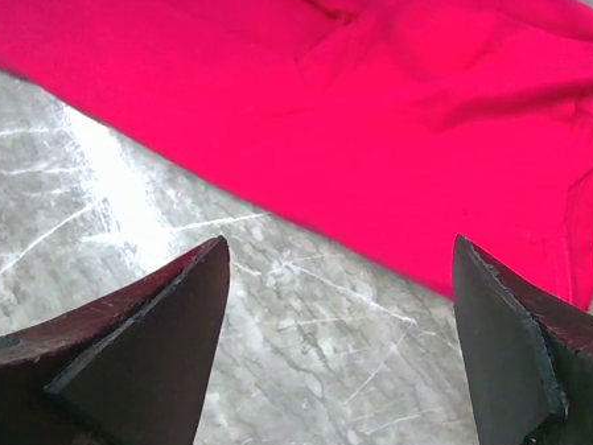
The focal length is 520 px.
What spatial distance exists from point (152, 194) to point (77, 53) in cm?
11.4

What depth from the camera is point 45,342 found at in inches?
3.21

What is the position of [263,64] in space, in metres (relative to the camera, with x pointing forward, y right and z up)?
(0.359, -0.023, 0.110)

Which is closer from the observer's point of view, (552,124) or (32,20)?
(552,124)

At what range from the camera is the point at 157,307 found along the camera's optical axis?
0.101 m

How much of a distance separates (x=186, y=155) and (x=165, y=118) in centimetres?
3.0

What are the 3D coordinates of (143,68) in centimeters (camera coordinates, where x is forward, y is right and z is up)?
(36.6, -10.5, 10.7)

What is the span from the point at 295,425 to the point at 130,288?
25.6 centimetres

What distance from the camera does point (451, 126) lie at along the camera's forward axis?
1.126ft

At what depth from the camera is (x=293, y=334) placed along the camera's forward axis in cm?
34.3

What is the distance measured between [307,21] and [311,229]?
0.147m

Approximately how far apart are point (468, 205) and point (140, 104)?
0.232 meters

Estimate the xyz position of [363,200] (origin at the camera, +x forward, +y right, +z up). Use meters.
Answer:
(0.345, 0.045, 0.015)

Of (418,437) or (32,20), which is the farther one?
(32,20)

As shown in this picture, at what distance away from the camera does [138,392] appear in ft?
0.309

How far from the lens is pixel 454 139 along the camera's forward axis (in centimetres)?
34.3

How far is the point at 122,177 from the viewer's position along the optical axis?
0.363 metres

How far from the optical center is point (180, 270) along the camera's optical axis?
0.121 metres

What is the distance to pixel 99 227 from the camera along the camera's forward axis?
0.360 meters

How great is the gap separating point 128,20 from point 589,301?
370mm
